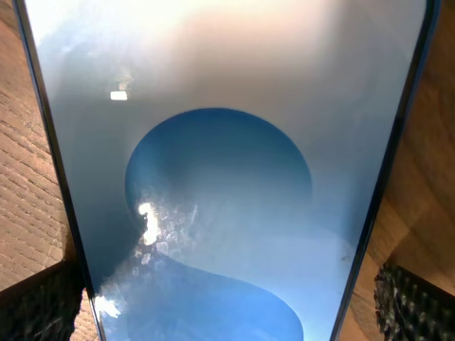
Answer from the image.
Pointing the fingers straight at the phone calls for a shift of 0.00 m to the left and 0.06 m up.
